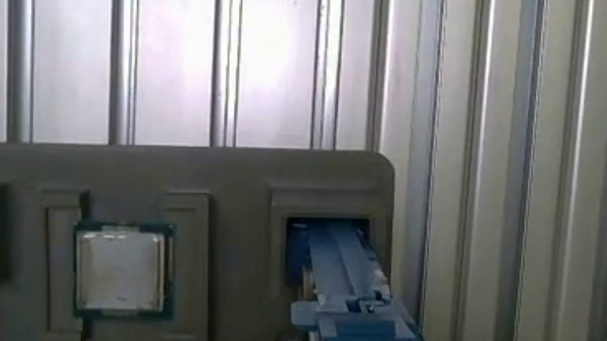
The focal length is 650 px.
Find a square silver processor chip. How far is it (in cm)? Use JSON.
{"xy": [122, 270], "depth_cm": 23.8}
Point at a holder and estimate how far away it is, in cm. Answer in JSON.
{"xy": [221, 185], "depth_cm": 24.6}
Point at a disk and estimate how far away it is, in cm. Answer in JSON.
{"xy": [352, 333], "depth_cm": 14.4}
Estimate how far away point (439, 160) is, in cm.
25.7
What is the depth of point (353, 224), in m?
0.240
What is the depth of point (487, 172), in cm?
25.8
